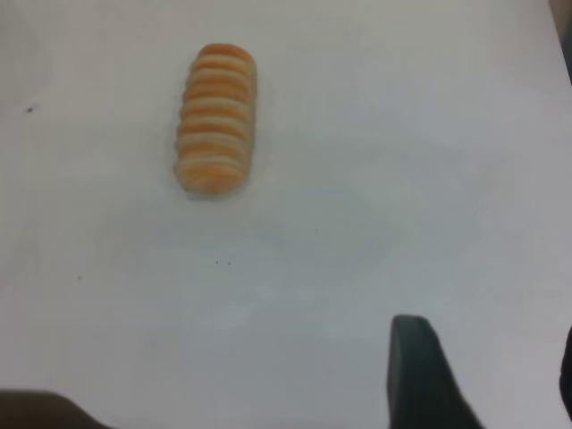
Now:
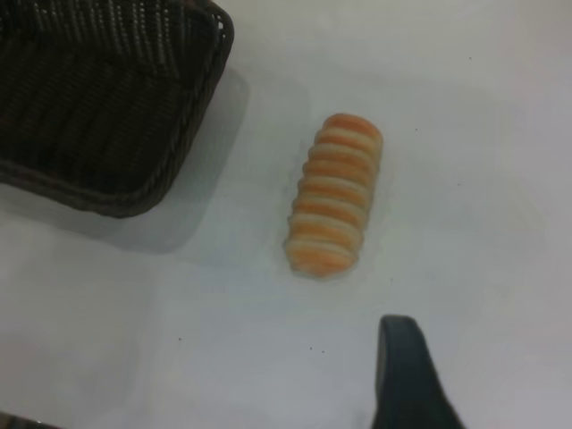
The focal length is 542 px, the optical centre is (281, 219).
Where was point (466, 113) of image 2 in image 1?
[330, 41]
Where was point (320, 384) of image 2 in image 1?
[229, 294]
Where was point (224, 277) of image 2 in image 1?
[119, 212]
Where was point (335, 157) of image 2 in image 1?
[212, 80]
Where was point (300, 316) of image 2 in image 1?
[202, 236]
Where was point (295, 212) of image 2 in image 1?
[180, 136]
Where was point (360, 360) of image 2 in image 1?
[265, 265]
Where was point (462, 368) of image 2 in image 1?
[359, 256]
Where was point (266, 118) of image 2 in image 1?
[142, 63]
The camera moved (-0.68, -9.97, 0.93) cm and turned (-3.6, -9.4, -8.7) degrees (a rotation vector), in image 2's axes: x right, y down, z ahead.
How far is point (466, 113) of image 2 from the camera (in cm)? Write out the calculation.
In image 1: (330, 41)
Lens distortion: small
Without the rotation = (330, 41) rotated by (3.6, 9.4, 8.7) degrees = (455, 13)
Parallax in y = 13 - 113 = -100 px
Pixels from centre = 13 - 219 = -206 px
Depth = (focal length × move down - pixels from centre × move ahead) / parallax = (542 × (-9.97) - (-206) × 0.93) / (-100) = (-5403.74 - (-191.58)) / (-100) = -5212.16 / (-100) = 52.1 cm
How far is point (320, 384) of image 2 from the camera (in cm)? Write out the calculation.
In image 1: (229, 294)
Lens distortion: small
Without the rotation = (229, 294) rotated by (3.6, 9.4, 8.7) degrees = (310, 257)
Parallax in y = 257 - 384 = -127 px
Pixels from centre = 257 - 219 = 38 px
Depth = (focal length × move down - pixels from centre × move ahead) / parallax = (542 × (-9.97) - 38 × 0.93) / (-127) = (-5403.74 - 35.34) / (-127) = -5439.08 / (-127) = 42.8 cm
